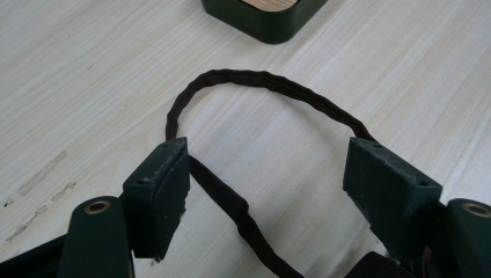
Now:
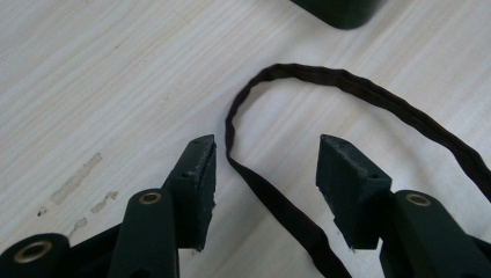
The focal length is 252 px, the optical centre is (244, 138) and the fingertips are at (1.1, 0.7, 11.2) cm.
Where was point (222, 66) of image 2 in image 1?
[173, 77]
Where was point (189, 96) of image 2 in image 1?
[144, 102]
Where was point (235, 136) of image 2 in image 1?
[179, 130]
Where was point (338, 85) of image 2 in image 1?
[266, 85]
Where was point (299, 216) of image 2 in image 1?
[225, 189]
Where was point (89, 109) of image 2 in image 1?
[61, 116]
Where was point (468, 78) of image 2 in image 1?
[372, 74]
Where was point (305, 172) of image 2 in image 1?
[236, 157]
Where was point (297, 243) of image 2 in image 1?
[225, 216]
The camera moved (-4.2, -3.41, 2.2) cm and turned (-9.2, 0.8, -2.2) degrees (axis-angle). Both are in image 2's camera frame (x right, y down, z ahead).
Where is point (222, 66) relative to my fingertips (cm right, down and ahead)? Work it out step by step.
Match in image 1: (173, 77)
Lens distortion: small
Without the rotation = (173, 77) rotated by (9.2, -0.8, 2.2) degrees = (168, 29)
Shift in x = 168 − 222 = -54 px
Pixels from centre = 168 − 244 = -76 px
Depth = (focal length × move right − pixels from centre × move ahead) ÷ shift = (252 × (-4.2) − (-76) × 2.2) ÷ (-54) = (-1058.4 − (-167.2)) ÷ (-54) = -891.2 ÷ (-54) = 16.5 cm
Right of the camera = (x − centre x) × depth ÷ focal length = (222 − 244) × 16.5 ÷ 252 = -1.4 cm
Down from the camera = (y − centre y) × depth ÷ focal length = (66 − 138) × 16.5 ÷ 252 = -4.7 cm
From the fingertips = (right, down, depth) − fingertips = (-1.4, -4.7, 16.5) − (1.1, 0.7, 11.2) = (-2.5, -5.4, 5.3) cm
Between the fingers? no
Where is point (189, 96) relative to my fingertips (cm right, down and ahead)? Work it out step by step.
Match in image 1: (144, 102)
Lens distortion: small
Without the rotation = (144, 102) rotated by (9.2, -0.8, 2.2) degrees = (138, 55)
Shift in x = 138 − 189 = -51 px
Pixels from centre = 138 − 244 = -106 px
Depth = (focal length × move right − pixels from centre × move ahead) ÷ shift = (252 × (-4.2) − (-106) × 2.2) ÷ (-51) = (-1058.4 − (-233.2)) ÷ (-51) = -825.2 ÷ (-51) = 16.2 cm
Right of the camera = (x − centre x) × depth ÷ focal length = (189 − 244) × 16.2 ÷ 252 = -3.5 cm
Down from the camera = (y − centre y) × depth ÷ focal length = (96 − 138) × 16.2 ÷ 252 = -2.7 cm
From the fingertips = (right, down, depth) − fingertips = (-3.5, -2.7, 16.2) − (1.1, 0.7, 11.2) = (-4.6, -3.4, 5.0) cm
Between the fingers? no
